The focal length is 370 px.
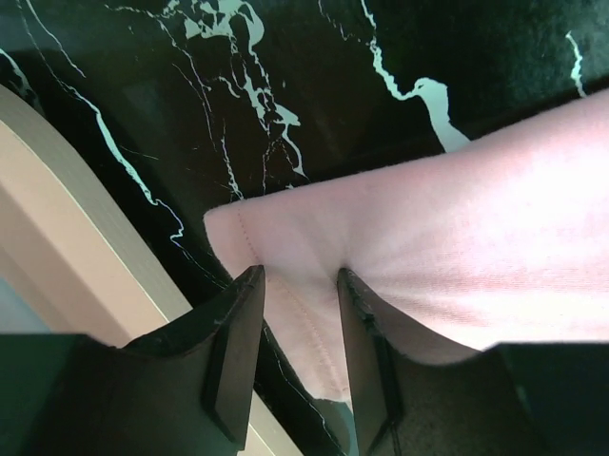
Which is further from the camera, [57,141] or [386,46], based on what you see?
[57,141]

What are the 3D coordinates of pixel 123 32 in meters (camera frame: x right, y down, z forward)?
(-0.068, -0.074, 0.137)

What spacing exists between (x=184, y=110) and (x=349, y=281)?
9.1 cm

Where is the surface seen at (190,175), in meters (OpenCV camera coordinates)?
(-0.050, -0.025, 0.162)

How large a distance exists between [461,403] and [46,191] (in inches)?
7.50

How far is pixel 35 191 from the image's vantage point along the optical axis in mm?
174

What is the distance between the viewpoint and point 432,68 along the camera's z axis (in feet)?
0.316

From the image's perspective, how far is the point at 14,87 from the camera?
0.613 ft

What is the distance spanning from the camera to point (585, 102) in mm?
84

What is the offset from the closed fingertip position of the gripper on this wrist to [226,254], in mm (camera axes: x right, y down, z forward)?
(-35, -9, 24)

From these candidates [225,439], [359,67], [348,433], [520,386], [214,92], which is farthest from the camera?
[348,433]

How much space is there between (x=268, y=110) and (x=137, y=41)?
0.192 ft

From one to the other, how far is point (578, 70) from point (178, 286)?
0.204 metres

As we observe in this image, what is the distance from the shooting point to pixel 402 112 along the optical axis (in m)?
0.106

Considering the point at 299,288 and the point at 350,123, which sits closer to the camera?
the point at 350,123

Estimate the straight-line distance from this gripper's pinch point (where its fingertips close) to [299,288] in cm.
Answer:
1.7

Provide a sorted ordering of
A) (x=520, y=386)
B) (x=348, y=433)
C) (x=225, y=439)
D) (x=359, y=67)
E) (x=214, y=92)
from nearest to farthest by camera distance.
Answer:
(x=520, y=386)
(x=225, y=439)
(x=359, y=67)
(x=214, y=92)
(x=348, y=433)

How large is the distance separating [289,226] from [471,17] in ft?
0.296

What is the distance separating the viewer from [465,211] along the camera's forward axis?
11.0 cm

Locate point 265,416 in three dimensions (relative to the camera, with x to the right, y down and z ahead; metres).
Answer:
(-0.024, 0.110, 0.220)

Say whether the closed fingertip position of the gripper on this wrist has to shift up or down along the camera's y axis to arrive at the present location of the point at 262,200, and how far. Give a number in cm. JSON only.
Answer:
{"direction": "up", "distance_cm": 3.1}

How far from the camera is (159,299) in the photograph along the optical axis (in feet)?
0.599

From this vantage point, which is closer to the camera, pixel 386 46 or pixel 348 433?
pixel 386 46

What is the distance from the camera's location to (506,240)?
0.358 feet

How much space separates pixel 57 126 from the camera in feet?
0.618

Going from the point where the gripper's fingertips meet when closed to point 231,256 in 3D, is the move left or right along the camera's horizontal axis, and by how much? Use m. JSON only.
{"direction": "left", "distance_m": 0.033}

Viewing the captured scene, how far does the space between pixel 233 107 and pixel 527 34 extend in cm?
9.1
